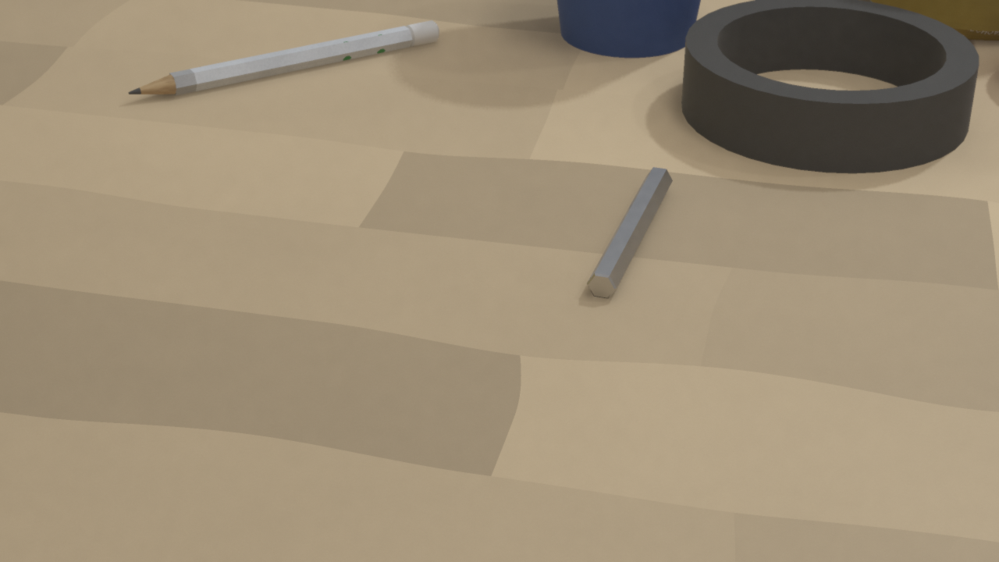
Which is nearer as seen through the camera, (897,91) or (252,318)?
(252,318)

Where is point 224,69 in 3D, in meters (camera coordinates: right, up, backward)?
(-0.096, 0.074, -0.577)

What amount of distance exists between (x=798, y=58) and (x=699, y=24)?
0.156 ft

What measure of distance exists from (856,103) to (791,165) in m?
0.03

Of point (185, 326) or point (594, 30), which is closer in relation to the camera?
point (185, 326)

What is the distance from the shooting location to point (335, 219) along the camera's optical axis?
49.3cm

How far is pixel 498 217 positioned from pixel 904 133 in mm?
133

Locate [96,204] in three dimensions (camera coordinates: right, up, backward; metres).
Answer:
(-0.123, 0.023, -0.500)

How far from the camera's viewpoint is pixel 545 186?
51.4 centimetres

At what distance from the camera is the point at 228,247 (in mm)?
477

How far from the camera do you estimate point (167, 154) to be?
531mm

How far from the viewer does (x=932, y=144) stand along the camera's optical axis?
527 millimetres

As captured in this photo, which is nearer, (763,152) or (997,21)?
(763,152)

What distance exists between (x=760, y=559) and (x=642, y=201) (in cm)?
15.7

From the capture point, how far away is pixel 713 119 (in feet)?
1.77

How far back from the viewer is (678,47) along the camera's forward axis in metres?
0.61

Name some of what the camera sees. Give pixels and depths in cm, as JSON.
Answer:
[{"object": "pencil", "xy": [291, 59], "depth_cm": 58.8}]

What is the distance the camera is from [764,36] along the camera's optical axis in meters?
0.59
